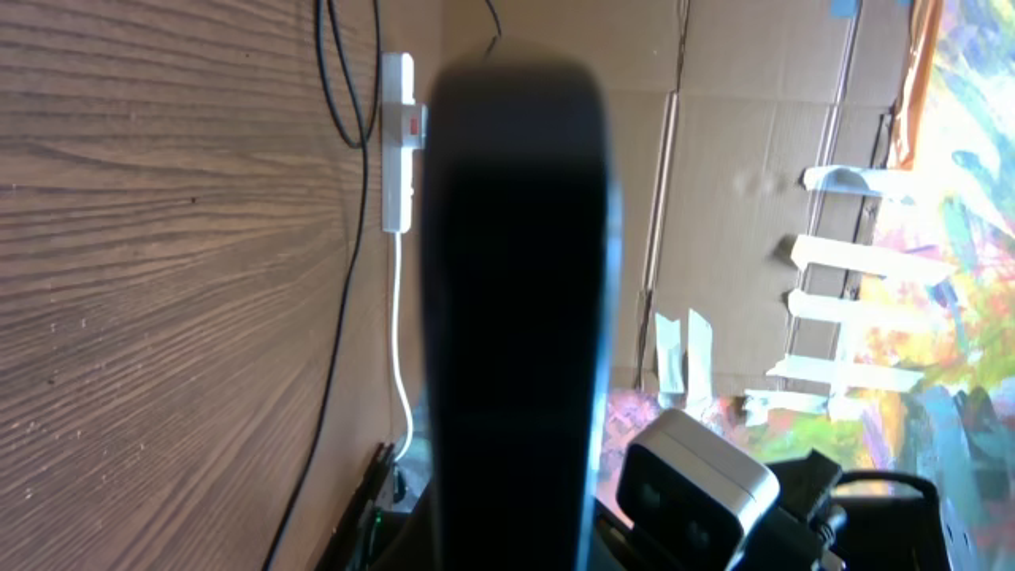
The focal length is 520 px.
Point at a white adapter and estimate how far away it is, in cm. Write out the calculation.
Pixel: (403, 113)
Edge pixels: (403, 53), (403, 232)
Size in pixels = 232 − 53 = 179 px
Actual size ≈ 20.3 cm
Distance = focal length × actual size / size in pixels = 520 × 20.3 / 179 = 59.0 cm
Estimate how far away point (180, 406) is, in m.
0.259
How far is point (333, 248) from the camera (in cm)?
46.7
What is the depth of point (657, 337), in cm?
110.4
